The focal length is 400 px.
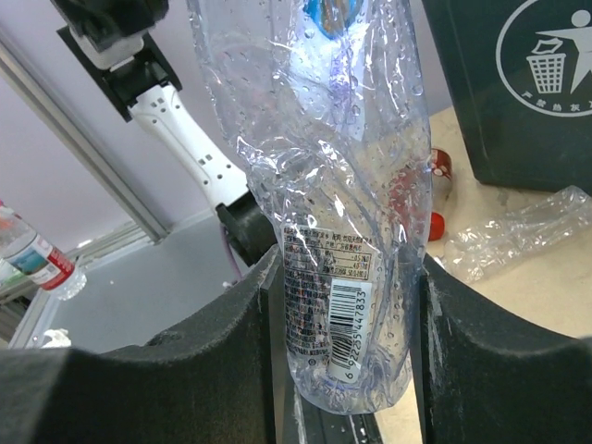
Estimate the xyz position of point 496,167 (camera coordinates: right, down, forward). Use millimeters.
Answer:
(265, -72, 505)

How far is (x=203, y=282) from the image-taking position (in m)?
0.69

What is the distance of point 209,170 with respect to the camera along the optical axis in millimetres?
504

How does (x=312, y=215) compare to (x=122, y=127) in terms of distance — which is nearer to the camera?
(x=312, y=215)

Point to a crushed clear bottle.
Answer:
[520,231]

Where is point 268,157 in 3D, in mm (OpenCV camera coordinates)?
(-7, -18, 117)

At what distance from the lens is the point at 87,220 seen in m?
0.89

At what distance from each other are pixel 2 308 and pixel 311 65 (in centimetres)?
134.7

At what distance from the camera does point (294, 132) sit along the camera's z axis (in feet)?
0.37

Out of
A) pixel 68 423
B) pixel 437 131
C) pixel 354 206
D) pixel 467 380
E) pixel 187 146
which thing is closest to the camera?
pixel 68 423

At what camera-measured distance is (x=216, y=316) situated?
88mm

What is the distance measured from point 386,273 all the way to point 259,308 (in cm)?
3.7

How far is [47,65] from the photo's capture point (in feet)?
2.25

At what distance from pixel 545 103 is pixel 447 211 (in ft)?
0.67

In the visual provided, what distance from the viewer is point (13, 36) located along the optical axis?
2.177 ft

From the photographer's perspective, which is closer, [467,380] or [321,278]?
[467,380]

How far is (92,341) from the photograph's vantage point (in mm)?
691

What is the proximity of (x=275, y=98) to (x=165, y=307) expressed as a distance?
62.5 centimetres
